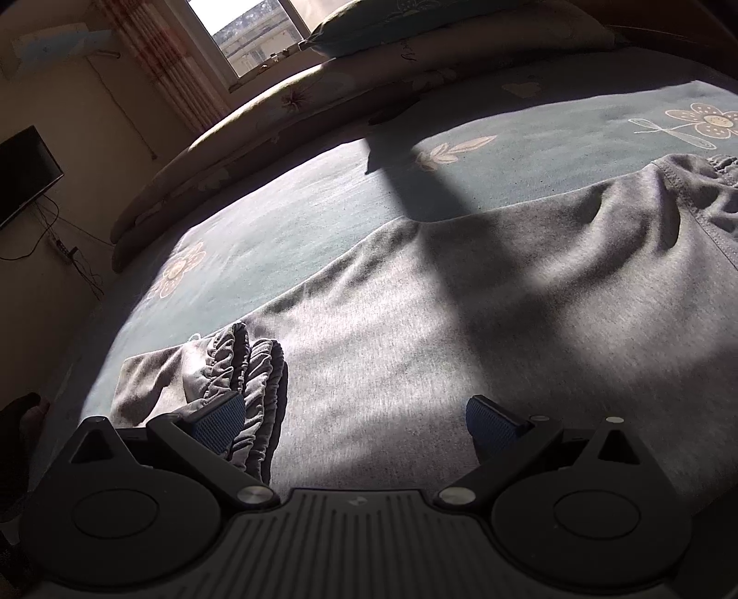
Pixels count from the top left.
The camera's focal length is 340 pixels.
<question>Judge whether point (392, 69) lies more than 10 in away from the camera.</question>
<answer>yes</answer>
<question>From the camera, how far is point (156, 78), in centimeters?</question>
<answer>roughly 178.6 cm</answer>
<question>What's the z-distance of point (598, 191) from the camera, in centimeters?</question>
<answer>roughly 19.7 cm</answer>
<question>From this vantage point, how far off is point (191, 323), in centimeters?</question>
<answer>roughly 40.0 cm</answer>
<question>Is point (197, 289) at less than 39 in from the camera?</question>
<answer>yes</answer>
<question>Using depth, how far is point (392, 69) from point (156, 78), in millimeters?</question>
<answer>roughly 2265 mm</answer>
